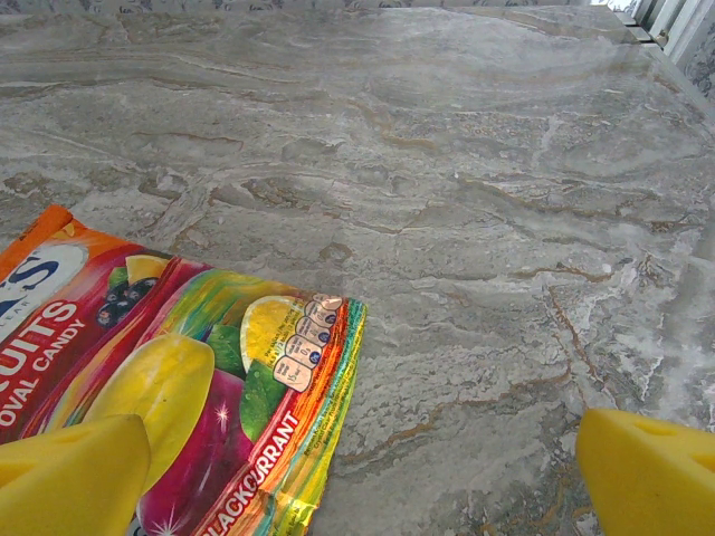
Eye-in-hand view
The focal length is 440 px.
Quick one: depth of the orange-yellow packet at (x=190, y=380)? Estimated at 13.0 centimeters.
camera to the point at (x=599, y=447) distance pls It's roughly 8.7 centimeters from the lens.
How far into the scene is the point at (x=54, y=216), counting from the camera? Close to 19.1 centimeters.
